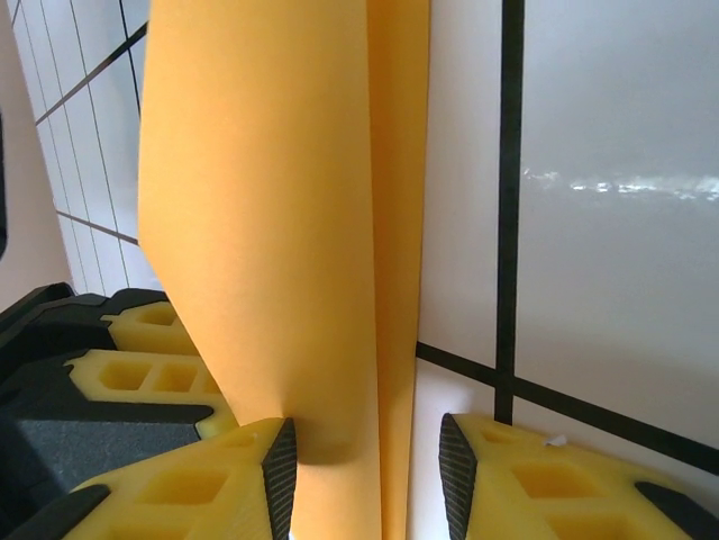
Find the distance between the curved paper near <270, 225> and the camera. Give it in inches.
3.4 in.
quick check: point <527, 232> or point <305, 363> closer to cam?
Point <527, 232>.
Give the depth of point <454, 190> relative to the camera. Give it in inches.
3.3 in.
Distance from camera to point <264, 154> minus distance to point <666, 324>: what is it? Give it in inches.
0.9 in.
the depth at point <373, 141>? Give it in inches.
3.4 in.
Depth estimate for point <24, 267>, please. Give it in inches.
21.9 in.
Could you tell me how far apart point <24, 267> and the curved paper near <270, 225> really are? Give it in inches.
24.5 in.
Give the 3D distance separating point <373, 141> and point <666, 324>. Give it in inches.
2.3 in.
